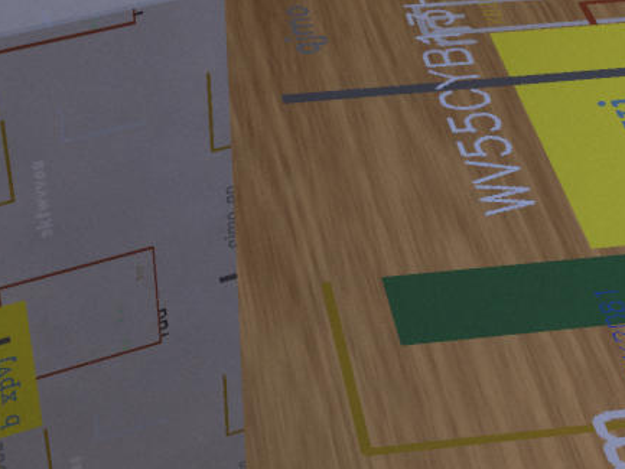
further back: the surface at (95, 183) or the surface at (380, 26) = The surface at (380, 26)
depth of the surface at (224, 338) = 0.46m
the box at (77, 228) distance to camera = 0.42m
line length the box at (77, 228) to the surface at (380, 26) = 0.39m
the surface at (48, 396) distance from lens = 0.44m
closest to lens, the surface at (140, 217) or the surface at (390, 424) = The surface at (140, 217)
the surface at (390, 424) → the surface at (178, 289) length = 0.14m
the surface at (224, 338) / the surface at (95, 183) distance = 0.07m
